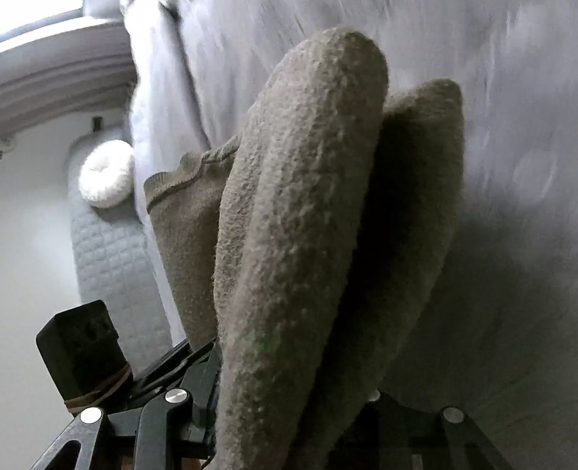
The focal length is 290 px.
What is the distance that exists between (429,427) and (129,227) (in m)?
1.535

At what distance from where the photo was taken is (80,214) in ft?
4.090

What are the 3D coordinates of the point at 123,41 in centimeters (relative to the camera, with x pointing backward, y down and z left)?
(-121.5, -118.3, 93.5)

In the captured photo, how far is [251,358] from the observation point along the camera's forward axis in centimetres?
5.9

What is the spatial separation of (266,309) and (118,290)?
1.474 meters

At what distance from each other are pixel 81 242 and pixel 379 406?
5.191ft

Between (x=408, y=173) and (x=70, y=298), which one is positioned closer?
(x=408, y=173)

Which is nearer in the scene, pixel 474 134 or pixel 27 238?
pixel 474 134

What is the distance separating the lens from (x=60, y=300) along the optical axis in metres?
1.214

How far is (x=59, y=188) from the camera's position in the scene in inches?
55.17

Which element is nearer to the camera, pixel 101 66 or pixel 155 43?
pixel 155 43

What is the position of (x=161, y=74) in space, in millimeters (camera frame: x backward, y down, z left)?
(-538, -374, 279)

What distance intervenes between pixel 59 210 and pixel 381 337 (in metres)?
1.945

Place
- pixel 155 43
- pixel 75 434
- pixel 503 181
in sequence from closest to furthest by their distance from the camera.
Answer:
pixel 75 434 < pixel 503 181 < pixel 155 43

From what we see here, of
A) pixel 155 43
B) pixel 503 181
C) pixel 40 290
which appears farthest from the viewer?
pixel 40 290

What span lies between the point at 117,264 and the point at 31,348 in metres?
0.753

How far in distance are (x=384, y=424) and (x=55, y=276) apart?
180.2 centimetres

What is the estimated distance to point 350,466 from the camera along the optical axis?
2.54 inches

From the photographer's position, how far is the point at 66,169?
145.0 cm

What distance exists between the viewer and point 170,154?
0.533m

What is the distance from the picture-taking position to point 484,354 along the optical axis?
11.5cm

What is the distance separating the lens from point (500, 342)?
10.7 cm

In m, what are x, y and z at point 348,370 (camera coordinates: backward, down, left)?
(-0.065, 0.033, -0.015)
